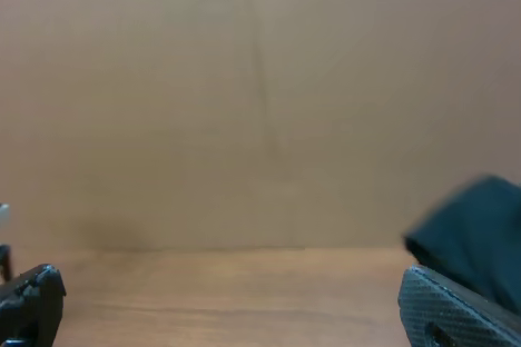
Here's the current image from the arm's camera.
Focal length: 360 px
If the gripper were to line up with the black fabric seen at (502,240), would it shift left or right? right
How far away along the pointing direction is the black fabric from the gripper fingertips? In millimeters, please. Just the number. 173
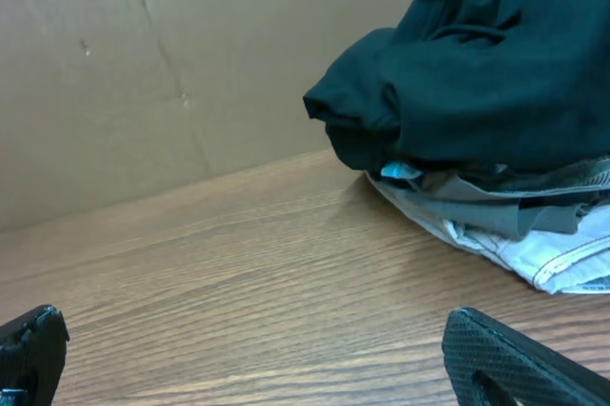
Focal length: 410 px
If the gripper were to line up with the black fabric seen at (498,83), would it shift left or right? right
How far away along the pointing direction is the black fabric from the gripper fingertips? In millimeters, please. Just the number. 181
